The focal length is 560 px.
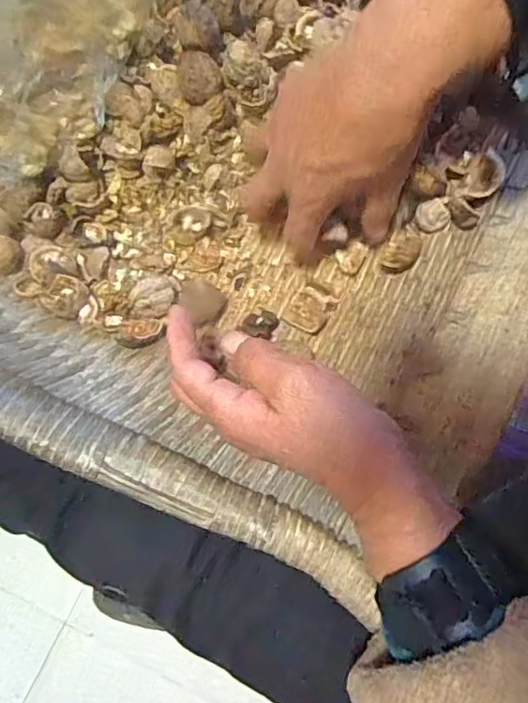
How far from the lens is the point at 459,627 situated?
231 millimetres

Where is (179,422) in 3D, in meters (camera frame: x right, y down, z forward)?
(-0.049, 0.041, 0.332)

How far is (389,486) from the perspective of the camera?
0.24m

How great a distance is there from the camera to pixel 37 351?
0.36m

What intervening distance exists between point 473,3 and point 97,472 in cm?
27.3

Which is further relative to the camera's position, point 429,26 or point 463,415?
point 463,415

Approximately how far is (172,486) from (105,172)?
262 millimetres

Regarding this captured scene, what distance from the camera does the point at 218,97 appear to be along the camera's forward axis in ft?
1.26

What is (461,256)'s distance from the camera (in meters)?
0.32

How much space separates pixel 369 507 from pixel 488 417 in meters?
0.10

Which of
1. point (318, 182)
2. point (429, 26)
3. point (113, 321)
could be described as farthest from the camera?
point (113, 321)

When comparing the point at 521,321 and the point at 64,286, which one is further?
the point at 64,286

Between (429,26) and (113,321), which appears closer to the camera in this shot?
(429,26)

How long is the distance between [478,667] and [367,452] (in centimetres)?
9.0

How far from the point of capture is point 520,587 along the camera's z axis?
241 millimetres

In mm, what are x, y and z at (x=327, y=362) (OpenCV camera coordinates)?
(39, 6, 344)

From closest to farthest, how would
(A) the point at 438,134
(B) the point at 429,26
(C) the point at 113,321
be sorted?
(B) the point at 429,26, (A) the point at 438,134, (C) the point at 113,321

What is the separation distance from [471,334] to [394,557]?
0.13m

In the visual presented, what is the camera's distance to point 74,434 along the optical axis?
0.986 ft

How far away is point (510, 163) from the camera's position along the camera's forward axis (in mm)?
314

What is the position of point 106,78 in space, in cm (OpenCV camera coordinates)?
(-11.5, -20.0, 40.5)

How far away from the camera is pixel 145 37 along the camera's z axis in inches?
16.05

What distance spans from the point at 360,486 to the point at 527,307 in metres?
0.14
